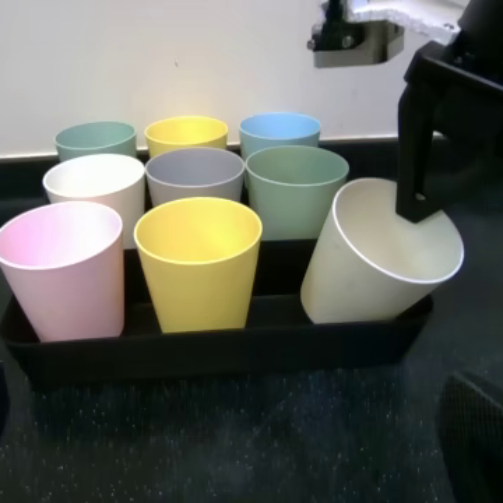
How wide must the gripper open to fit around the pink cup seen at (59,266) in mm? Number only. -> 67
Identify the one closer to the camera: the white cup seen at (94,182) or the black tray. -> black tray
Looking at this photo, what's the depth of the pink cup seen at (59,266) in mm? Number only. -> 241
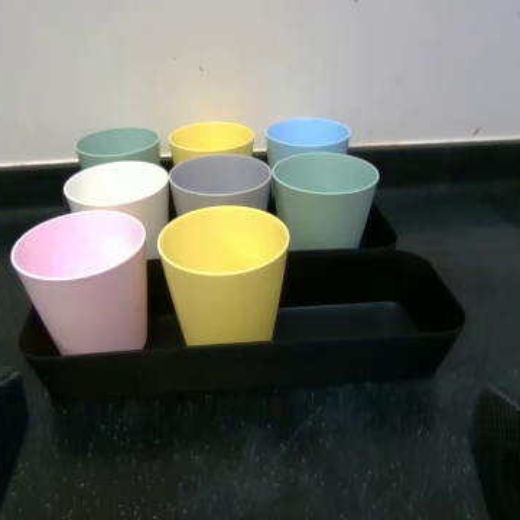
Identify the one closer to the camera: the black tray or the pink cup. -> pink cup
